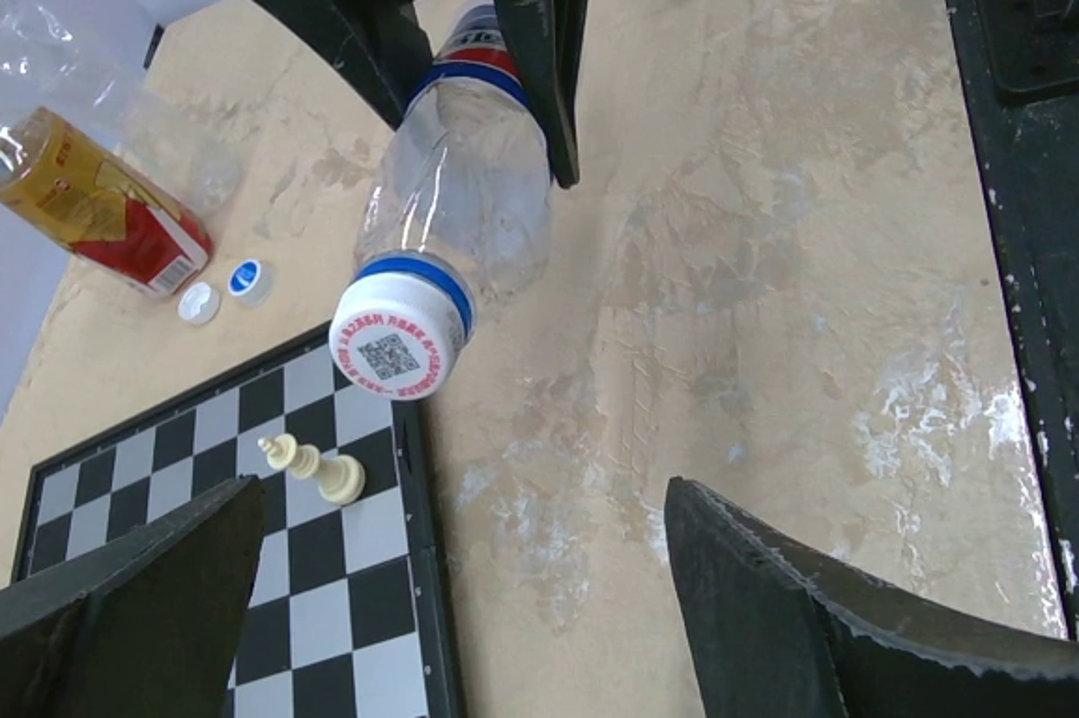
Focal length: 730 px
Test: the white cap seen at (397, 337) width greater than 6 cm? Yes or no? -> No.
Pick the nearer of the chessboard seen at (343, 715) and the white cap seen at (397, 337). -> The white cap.
